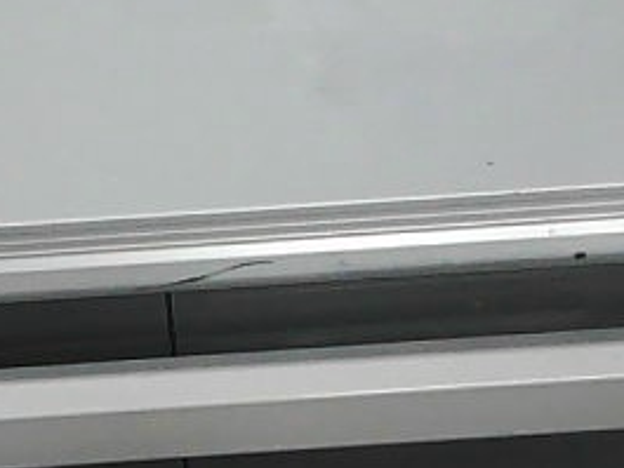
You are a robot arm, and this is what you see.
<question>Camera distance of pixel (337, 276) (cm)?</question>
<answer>Close to 27.9 centimetres.</answer>
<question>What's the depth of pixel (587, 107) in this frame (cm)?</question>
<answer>Around 26.4 centimetres.</answer>
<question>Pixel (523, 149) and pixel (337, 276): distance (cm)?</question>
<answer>It's about 5.2 centimetres.</answer>
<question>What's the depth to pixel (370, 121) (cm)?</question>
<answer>I'd estimate 26.0 centimetres.</answer>
